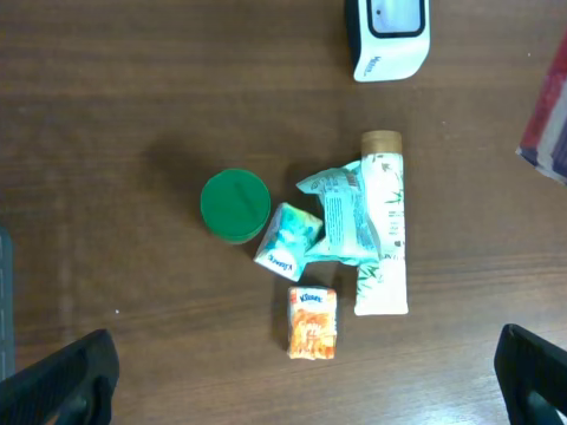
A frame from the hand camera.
<question>What's the distance to pixel [514, 366] from the camera position? Measure in inches.</question>
<answer>Estimated at 3.3 inches.</answer>
<question>Distance of pixel [443, 202] from the lens? Measure in inches.</question>
<answer>Depth: 19.1 inches.</answer>
<question>Compute the depth of pixel [428, 328] in camera coordinates. Measure in inches.</question>
<answer>Around 17.9 inches.</answer>
<question>Along the viewing direction, how far away is pixel [59, 286]? Measure in inches.</question>
<answer>Depth: 16.2 inches.</answer>
<question>which is deeper pixel [34, 286] or pixel [379, 119]</question>
<answer>Pixel [379, 119] is deeper.</answer>
<question>What's the camera depth reading for pixel [121, 196]? Measure in inches.</question>
<answer>It's 17.1 inches away.</answer>
<question>how far apart pixel [443, 202] and pixel [121, 196]
Measure in inches.</question>
<answer>About 15.3 inches.</answer>
